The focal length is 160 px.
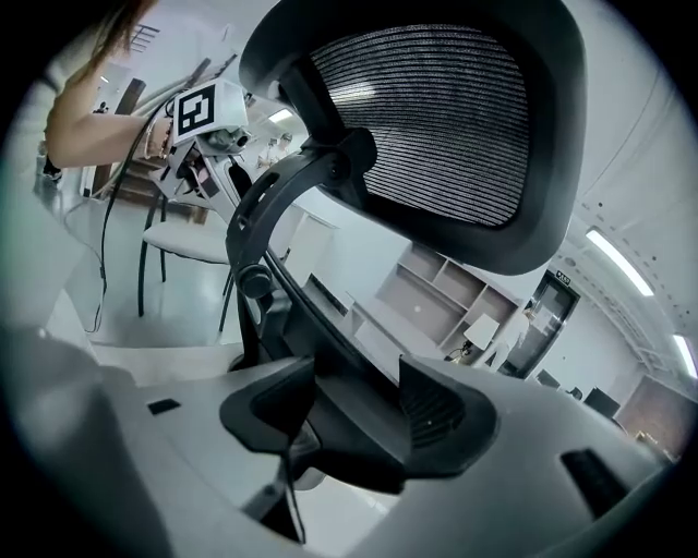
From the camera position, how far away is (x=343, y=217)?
5.902ft

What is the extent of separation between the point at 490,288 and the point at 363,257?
1092 millimetres

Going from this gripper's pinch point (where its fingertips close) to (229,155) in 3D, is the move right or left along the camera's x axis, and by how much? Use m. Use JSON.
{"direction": "left", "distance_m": 0.168}

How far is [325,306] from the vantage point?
1.69m

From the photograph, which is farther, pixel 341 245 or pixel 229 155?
pixel 341 245

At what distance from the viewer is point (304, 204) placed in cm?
228.0

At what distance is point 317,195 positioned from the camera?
6.999 ft

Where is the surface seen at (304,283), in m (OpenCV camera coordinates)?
(-0.513, 0.062, 1.699)

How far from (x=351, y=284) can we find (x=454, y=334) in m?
1.01

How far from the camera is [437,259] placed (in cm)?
115.7

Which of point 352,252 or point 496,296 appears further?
point 352,252

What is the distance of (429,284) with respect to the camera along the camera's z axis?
1.20 metres

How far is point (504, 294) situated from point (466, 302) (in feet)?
0.86

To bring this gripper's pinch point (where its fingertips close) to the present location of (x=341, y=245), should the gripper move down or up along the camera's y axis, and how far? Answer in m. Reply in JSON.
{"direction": "up", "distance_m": 0.404}

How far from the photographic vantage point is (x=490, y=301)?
2.971 ft

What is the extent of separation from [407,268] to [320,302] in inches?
37.50

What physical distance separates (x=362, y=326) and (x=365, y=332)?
0.07 m

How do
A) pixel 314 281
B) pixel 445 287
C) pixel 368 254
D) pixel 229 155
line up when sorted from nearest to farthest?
pixel 229 155 → pixel 445 287 → pixel 368 254 → pixel 314 281

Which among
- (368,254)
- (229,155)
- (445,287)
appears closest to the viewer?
(229,155)

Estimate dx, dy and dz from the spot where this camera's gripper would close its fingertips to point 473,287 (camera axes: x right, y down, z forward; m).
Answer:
(0.825, 0.009, 0.868)

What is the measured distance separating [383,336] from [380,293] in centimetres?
46.7

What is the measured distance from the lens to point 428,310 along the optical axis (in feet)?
3.91

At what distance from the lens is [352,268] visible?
164.9 centimetres

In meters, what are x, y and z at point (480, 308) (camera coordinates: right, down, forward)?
(0.848, 0.207, 0.933)

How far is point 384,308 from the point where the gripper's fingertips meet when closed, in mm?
1185

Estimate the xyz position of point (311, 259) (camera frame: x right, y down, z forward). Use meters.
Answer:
(-0.423, -0.183, 1.623)
